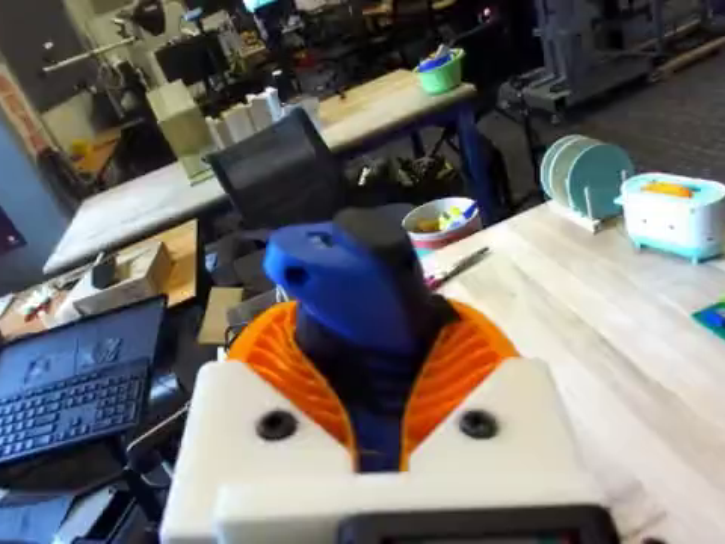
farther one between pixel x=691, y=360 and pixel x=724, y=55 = pixel x=724, y=55
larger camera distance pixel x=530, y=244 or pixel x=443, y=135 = pixel x=443, y=135
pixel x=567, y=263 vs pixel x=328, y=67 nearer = pixel x=567, y=263
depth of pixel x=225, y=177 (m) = 2.1
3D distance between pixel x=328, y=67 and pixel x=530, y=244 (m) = 3.8
